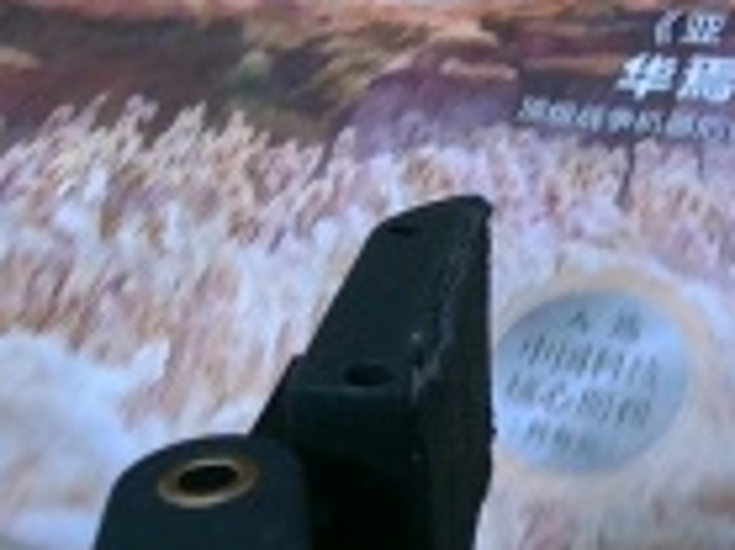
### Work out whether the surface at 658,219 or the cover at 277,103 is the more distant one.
cover at 277,103

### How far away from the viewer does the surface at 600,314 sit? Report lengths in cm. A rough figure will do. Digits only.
13

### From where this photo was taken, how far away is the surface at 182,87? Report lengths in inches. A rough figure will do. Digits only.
7

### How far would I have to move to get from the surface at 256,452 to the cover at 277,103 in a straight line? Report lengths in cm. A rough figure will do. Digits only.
10

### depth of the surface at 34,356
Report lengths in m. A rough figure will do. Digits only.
0.16

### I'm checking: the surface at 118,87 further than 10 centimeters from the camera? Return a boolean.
true

